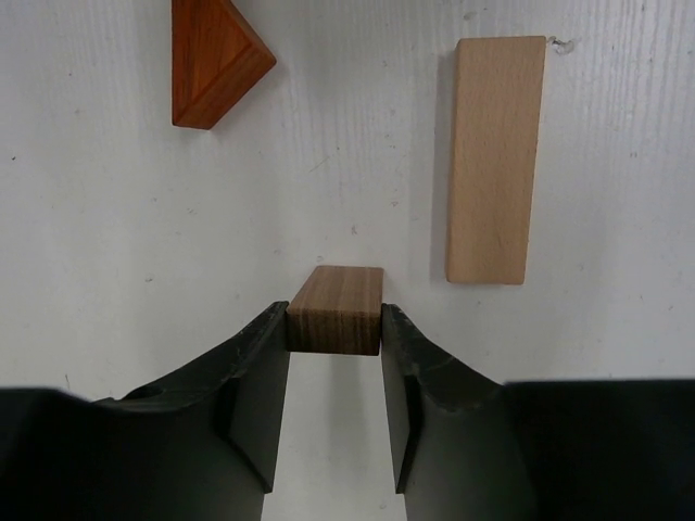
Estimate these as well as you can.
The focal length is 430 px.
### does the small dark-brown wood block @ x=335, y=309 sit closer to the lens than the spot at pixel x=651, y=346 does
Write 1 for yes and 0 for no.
1

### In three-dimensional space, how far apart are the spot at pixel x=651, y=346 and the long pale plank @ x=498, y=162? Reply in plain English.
A string stretched from the spot at pixel x=651, y=346 to the long pale plank @ x=498, y=162 would measure 10.4 cm.

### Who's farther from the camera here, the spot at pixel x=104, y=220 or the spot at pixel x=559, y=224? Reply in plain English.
Of the spot at pixel x=104, y=220 and the spot at pixel x=559, y=224, the one farther from the camera is the spot at pixel x=104, y=220.

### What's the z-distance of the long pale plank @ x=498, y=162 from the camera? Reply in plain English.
The distance between the lens and the long pale plank @ x=498, y=162 is 15.4 cm.

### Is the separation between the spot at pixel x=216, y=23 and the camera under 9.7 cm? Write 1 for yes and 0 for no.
0

